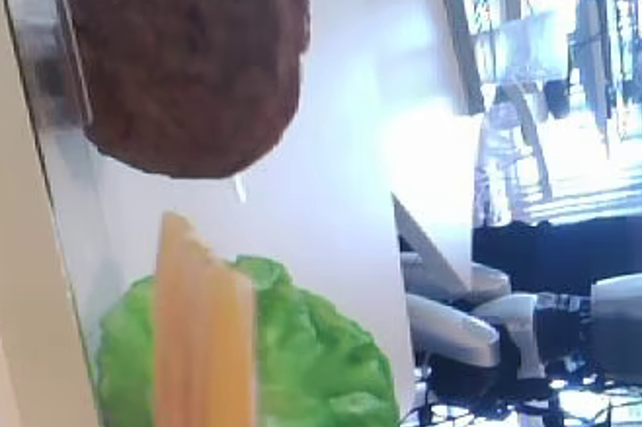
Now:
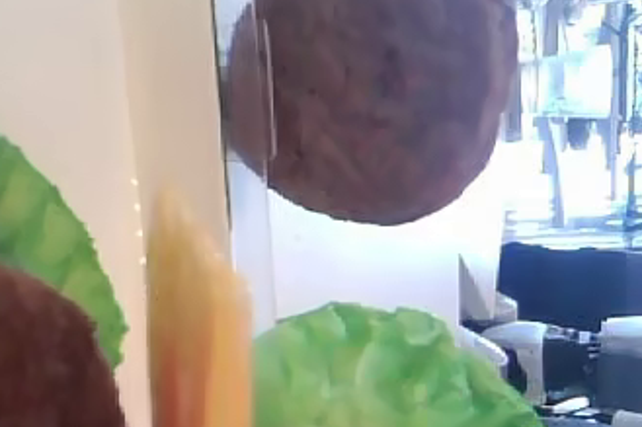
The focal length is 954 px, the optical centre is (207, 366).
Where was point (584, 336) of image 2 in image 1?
[576, 302]
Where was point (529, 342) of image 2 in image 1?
[520, 314]
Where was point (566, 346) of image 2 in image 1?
[558, 314]
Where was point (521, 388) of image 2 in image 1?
[514, 363]
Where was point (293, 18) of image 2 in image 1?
out of view
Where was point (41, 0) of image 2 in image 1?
out of view
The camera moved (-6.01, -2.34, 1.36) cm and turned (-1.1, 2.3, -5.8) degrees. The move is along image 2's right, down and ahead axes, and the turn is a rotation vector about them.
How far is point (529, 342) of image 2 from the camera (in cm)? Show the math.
Same point in image 1: (520, 314)
Lens distortion: small
With the camera's turn undone = (520, 314) rotated by (1.1, -2.3, 5.8) degrees = (483, 326)
Parallax in x = 483 - 529 = -46 px
Pixels from centre = 483 - 207 = 276 px
Depth = (focal length * move right - pixels from centre * move ahead) / parallax = (954 * (-6.01) - 276 * 1.36) / (-46) = (-5733.54 - 375.36) / (-46) = -6108.9 / (-46) = 132.8 cm
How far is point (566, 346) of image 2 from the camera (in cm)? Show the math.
Same point in image 1: (558, 314)
Lens distortion: small
With the camera's turn undone = (558, 314) rotated by (1.1, -2.3, 5.8) degrees = (520, 330)
Parallax in x = 520 - 566 = -46 px
Pixels from centre = 520 - 207 = 313 px
Depth = (focal length * move right - pixels from centre * move ahead) / parallax = (954 * (-6.01) - 313 * 1.36) / (-46) = (-5733.54 - 425.68) / (-46) = -6159.22 / (-46) = 133.9 cm
